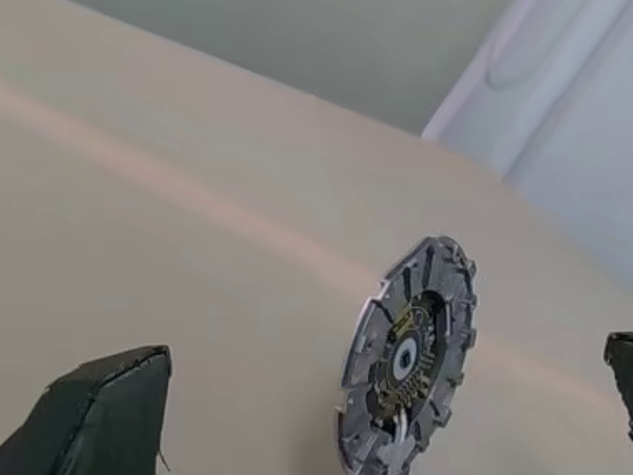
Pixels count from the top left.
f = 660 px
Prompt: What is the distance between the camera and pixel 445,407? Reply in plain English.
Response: The depth is 218 millimetres.

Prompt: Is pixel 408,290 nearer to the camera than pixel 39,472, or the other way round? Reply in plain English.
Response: Going with pixel 39,472.

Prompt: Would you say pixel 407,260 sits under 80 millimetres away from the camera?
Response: No

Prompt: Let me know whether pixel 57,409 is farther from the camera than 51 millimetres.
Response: Yes

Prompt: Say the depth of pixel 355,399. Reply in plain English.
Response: Pixel 355,399 sits about 173 millimetres away.

